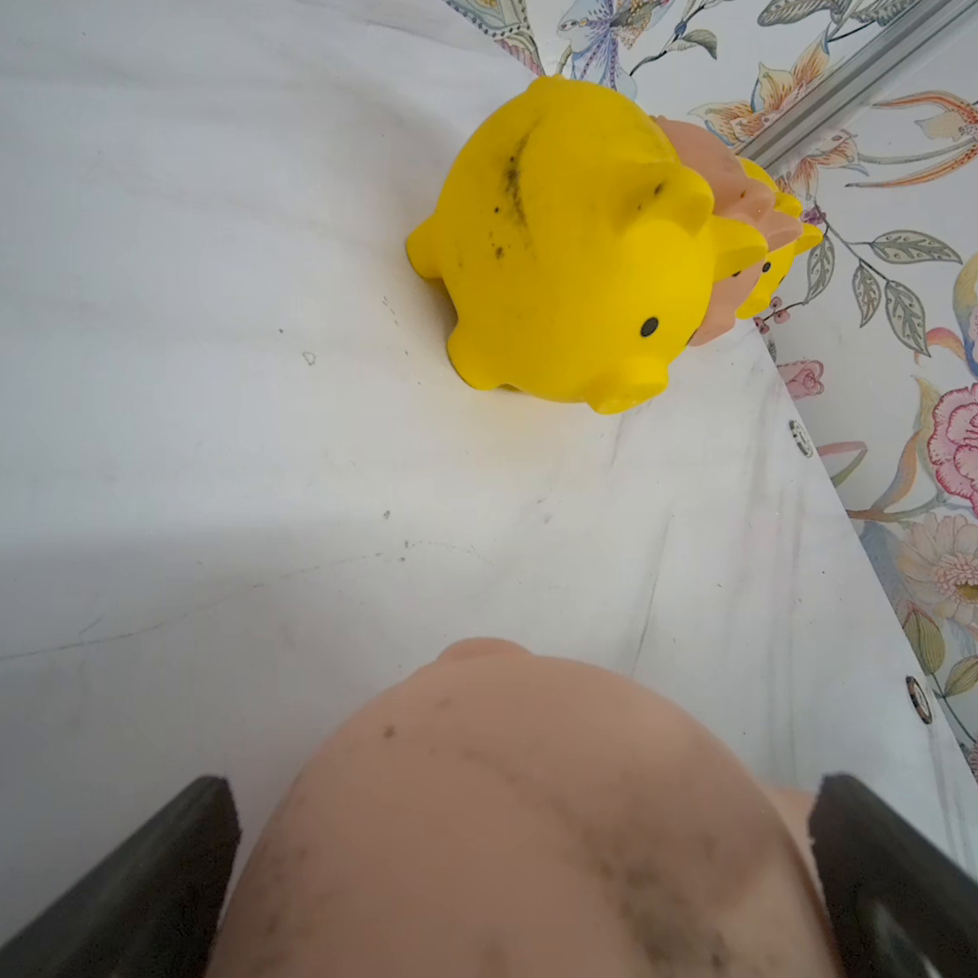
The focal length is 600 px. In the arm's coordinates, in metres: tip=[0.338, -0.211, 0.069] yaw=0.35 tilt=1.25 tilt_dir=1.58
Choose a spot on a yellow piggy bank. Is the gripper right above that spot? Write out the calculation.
Yellow piggy bank: pixel (577, 250)
Spot straight below the gripper: (526, 815)
Gap right in the image ≈ 0.016 m
Gap up in the image ≈ 0.152 m
Image right, in the arm's axes = (cos(yaw), sin(yaw)) = (cos(0.35), sin(0.35)) = (0.939, 0.343)
Image up, in the arm's axes = (-sin(yaw), cos(yaw)) = (-0.343, 0.939)
Move = gap right · image right + gap up · image up = 0.016 · (0.939, 0.343) + 0.152 · (-0.343, 0.939) = (-0.037, 0.148) m
New position = tip + move = (0.338, -0.211) + (-0.037, 0.148) = (0.301, -0.063) m
Length of the move = √((-0.037)² + 0.148²) = 0.153 m
Lined up (within 0.02 m)? 0.153 ≥ 0.02, so no
